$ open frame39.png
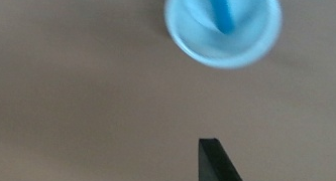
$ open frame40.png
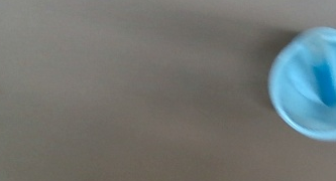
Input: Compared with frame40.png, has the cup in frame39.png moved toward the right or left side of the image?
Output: left
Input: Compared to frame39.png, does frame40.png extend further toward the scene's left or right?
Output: left
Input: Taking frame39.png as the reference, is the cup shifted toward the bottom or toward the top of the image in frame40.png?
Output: toward the bottom
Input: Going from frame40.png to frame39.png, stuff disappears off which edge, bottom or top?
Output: top
